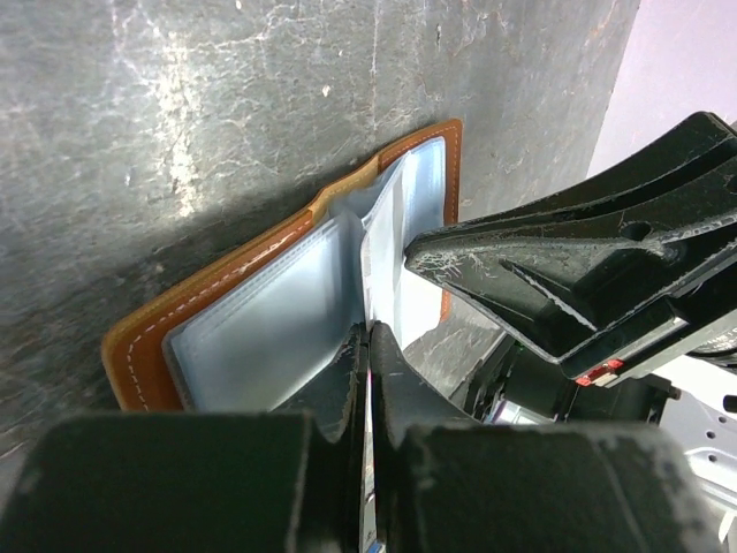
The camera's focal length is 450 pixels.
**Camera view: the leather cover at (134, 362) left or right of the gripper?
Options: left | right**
left

